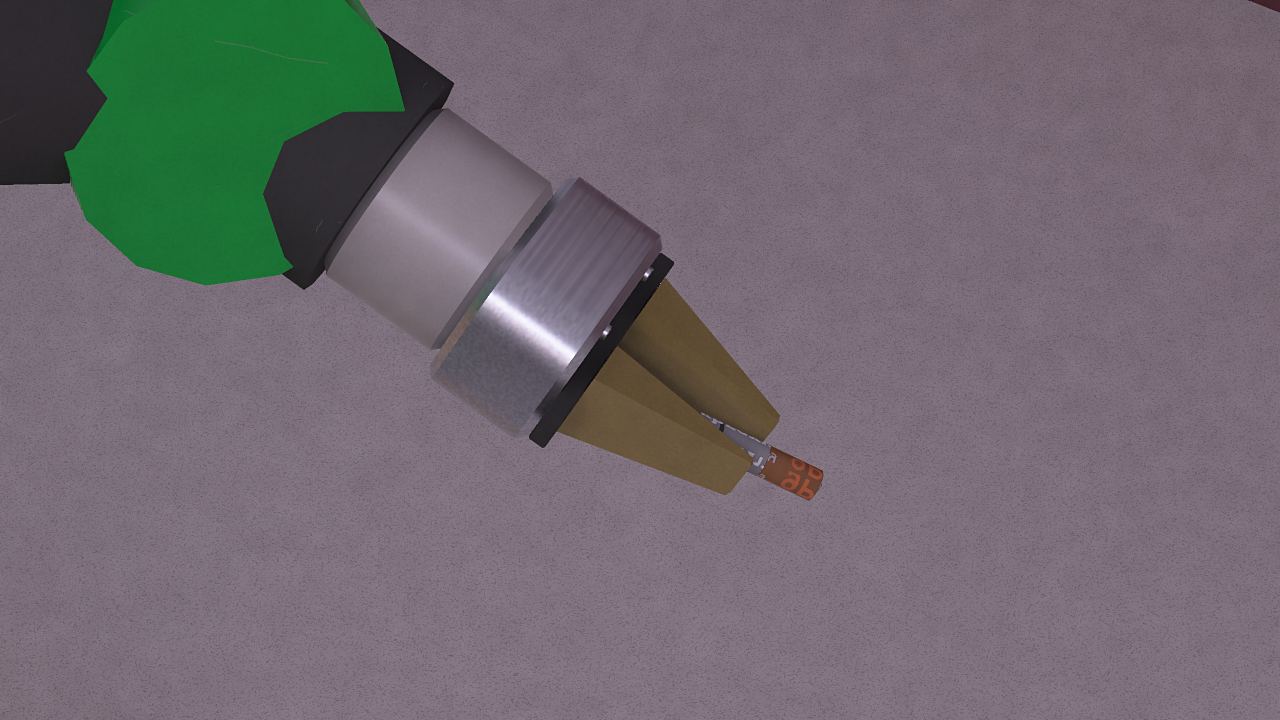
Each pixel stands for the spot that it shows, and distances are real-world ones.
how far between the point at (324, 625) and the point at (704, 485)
140 centimeters
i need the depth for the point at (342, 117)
109 centimeters
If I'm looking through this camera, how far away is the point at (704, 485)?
112 centimeters
